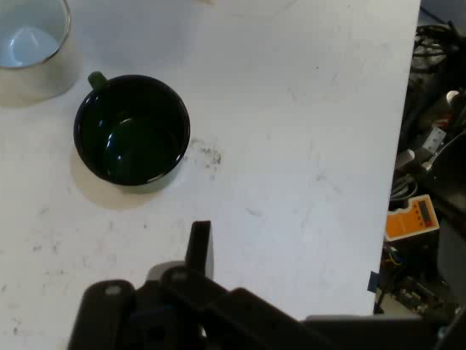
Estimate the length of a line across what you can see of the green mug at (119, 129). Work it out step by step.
Physical span ≈ 9.0 cm
Opposite edges: (74, 126), (189, 134)
Apparent span = √((189 − 74)² + (134 − 126)²) = 115 px
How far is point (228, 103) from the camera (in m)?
0.508
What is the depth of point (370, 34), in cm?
53.7
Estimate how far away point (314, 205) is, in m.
0.491
